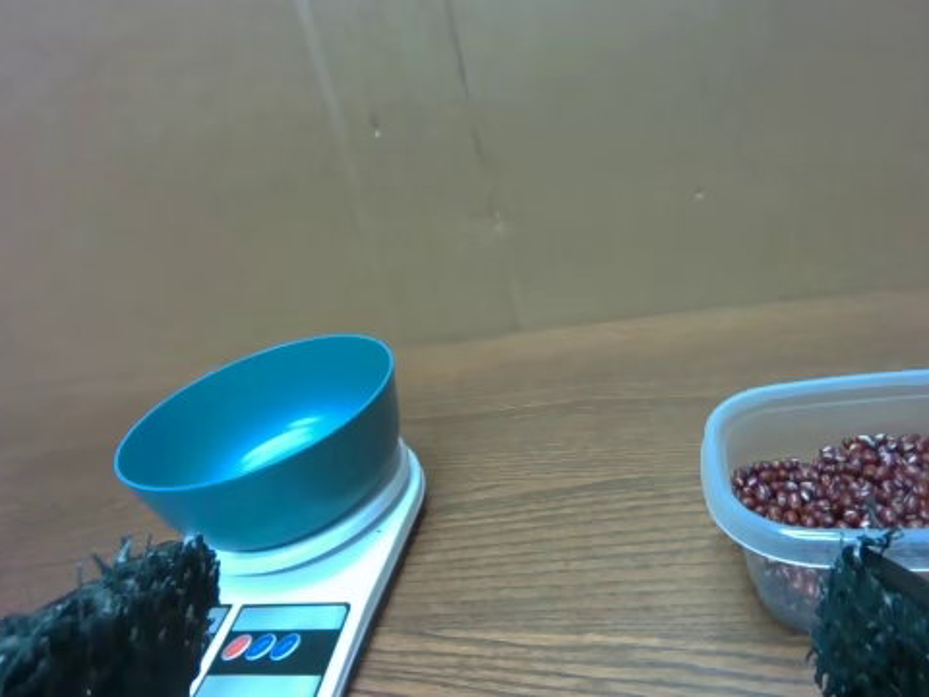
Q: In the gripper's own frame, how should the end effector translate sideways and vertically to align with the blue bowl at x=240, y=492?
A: It's 143 mm left and 125 mm down in the gripper's frame.
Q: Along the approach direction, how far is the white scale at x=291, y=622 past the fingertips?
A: Still 163 mm.
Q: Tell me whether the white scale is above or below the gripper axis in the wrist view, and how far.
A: Looks like 194 mm down.
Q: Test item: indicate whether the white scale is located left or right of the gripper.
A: Easy: left.
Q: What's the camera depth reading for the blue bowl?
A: The camera is 313 mm from the blue bowl.
